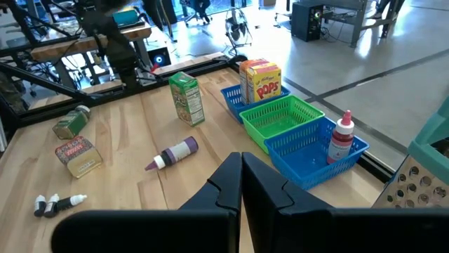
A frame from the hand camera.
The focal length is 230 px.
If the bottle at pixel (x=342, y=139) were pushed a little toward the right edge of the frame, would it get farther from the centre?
yes
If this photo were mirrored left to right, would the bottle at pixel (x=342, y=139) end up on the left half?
yes
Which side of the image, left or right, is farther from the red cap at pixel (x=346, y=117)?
left
